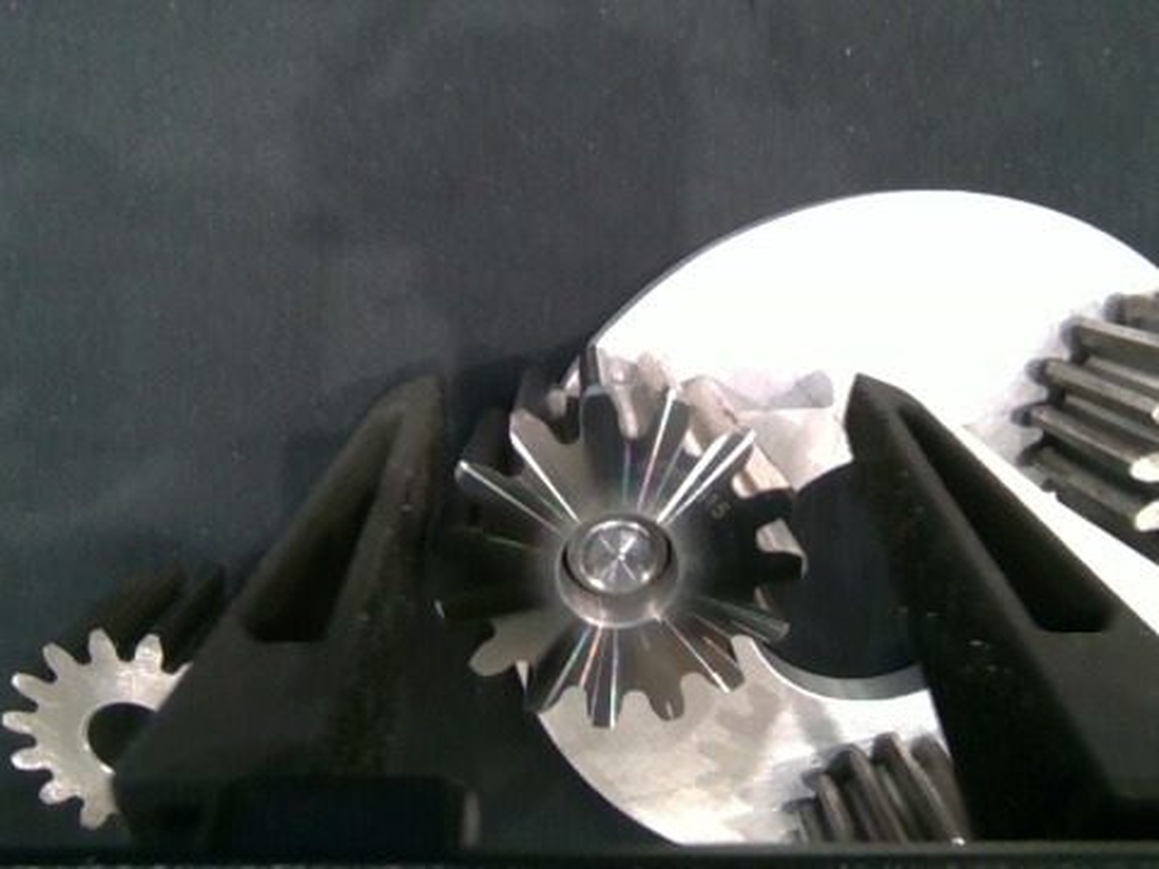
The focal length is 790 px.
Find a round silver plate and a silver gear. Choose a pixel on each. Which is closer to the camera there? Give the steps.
Round silver plate: at (916, 288), depth ≈ 13.1 cm
Silver gear: at (621, 510), depth ≈ 10.7 cm
Depths: 10.7 < 13.1
Closer: silver gear
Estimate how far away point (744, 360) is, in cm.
13.3
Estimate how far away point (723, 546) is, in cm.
10.9
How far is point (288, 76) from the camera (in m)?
0.123
